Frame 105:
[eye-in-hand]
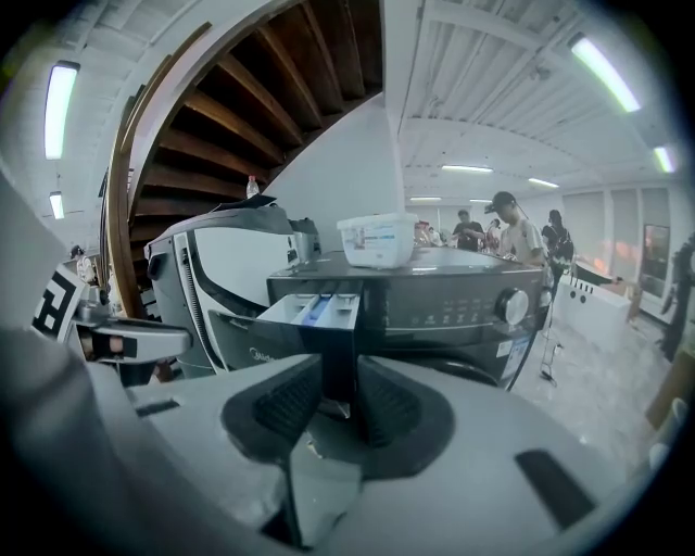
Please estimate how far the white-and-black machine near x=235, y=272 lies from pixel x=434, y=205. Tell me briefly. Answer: As the crow flies, the white-and-black machine near x=235, y=272 to pixel x=434, y=205 is 5117 millimetres.
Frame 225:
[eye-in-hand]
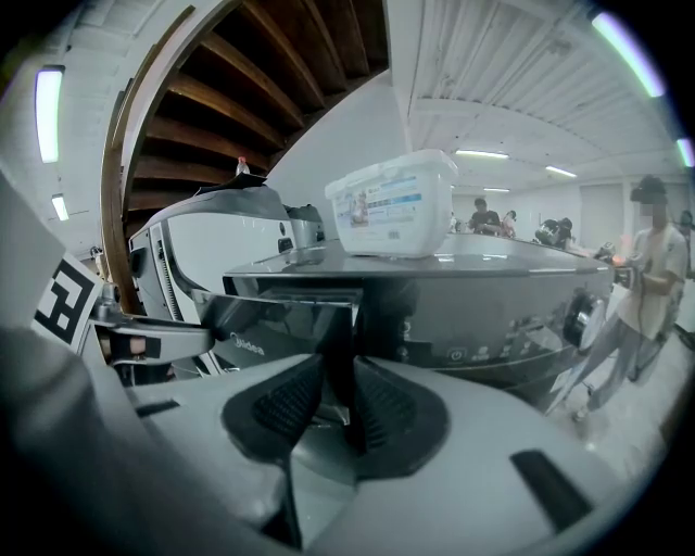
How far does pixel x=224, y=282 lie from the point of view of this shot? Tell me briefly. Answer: Looking through the camera, pixel x=224, y=282 is about 205 millimetres away.
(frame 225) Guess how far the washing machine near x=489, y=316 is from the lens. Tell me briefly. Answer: In camera coordinates, the washing machine near x=489, y=316 has a depth of 108 millimetres.
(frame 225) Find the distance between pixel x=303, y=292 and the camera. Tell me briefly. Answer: Pixel x=303, y=292 appears at a camera distance of 144 millimetres.
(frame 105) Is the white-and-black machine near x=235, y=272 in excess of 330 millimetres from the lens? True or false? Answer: true
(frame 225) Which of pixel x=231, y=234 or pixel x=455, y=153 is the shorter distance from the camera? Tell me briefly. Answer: Of pixel x=231, y=234 and pixel x=455, y=153, nearest the camera position is pixel x=231, y=234.
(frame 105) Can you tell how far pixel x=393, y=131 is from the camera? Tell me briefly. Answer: Relative to the camera, pixel x=393, y=131 sits at a depth of 1455 millimetres.
